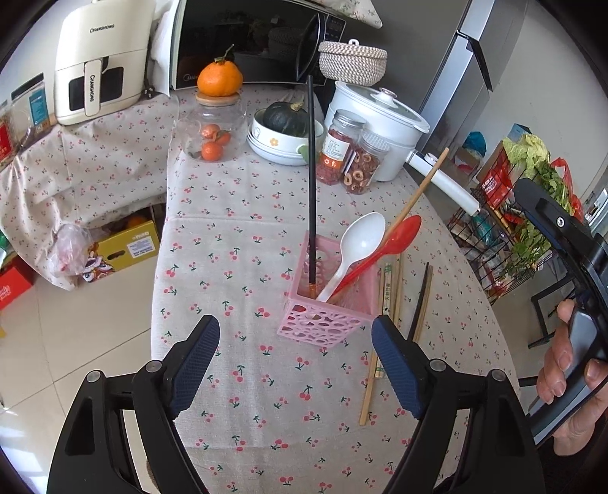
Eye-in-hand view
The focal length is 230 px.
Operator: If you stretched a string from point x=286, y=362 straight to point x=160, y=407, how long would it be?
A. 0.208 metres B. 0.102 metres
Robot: A
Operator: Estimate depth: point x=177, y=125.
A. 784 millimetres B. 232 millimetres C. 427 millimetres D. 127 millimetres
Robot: C
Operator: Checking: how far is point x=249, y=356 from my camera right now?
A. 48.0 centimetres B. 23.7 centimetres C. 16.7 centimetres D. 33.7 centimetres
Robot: B
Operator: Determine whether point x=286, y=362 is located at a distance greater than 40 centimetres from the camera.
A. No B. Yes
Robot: A
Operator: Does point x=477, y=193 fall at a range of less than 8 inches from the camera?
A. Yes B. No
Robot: B
